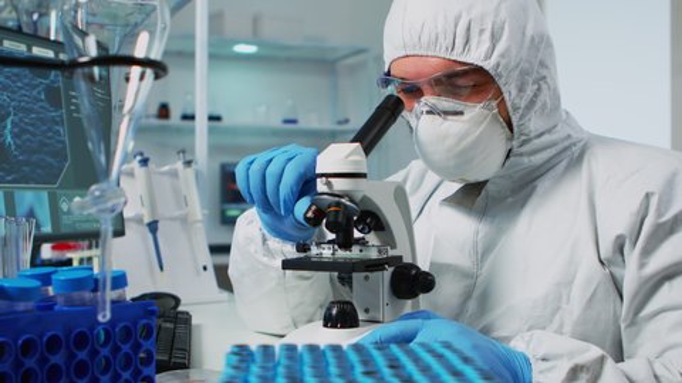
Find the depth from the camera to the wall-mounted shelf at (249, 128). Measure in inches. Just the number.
152.7
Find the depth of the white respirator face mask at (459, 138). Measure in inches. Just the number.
58.1
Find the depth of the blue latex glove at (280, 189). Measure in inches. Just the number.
56.5
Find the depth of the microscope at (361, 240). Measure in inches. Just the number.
53.2
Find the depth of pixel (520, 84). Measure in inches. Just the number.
58.4
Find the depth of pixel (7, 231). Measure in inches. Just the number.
47.5
